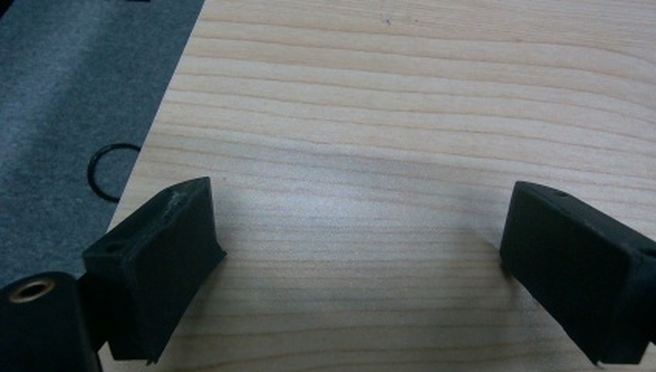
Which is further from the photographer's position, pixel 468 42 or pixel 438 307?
pixel 468 42

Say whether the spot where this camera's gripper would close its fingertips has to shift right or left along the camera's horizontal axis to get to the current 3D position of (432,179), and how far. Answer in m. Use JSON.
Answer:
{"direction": "right", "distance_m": 0.025}

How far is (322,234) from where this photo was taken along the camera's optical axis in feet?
0.334

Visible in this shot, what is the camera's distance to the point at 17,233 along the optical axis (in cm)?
65.9

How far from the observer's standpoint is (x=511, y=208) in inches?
3.37

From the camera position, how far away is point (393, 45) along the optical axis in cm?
13.7

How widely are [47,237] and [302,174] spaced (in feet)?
2.570

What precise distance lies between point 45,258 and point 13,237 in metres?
0.081

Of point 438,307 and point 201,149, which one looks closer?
point 438,307

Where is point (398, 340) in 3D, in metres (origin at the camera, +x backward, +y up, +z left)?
(-0.089, -0.041, -0.019)

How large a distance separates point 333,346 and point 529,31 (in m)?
0.147

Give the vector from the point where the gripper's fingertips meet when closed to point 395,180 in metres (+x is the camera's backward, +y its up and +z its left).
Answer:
(0.004, 0.009, -0.012)

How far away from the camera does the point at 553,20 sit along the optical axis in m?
0.145

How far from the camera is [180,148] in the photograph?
0.115 m

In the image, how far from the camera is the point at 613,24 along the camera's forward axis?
144 mm

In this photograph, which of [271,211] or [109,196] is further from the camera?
[109,196]

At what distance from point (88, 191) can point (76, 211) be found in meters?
0.047

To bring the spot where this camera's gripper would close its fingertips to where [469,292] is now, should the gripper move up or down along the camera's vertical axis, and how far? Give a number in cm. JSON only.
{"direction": "down", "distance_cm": 2.2}

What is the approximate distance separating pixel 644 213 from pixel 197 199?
0.133m

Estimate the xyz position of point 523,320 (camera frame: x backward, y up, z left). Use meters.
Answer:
(-0.091, -0.037, -0.054)

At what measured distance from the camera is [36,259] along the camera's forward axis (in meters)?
0.643

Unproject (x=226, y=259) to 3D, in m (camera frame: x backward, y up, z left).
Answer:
(-0.098, -0.021, 0.030)

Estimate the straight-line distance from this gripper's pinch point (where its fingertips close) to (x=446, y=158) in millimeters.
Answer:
35

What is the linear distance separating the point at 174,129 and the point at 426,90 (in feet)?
0.306

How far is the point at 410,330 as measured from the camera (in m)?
0.090

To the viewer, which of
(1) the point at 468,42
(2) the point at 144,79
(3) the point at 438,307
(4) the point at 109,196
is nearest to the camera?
(3) the point at 438,307

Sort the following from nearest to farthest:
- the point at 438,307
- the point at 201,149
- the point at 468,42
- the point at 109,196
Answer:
the point at 438,307 → the point at 201,149 → the point at 468,42 → the point at 109,196
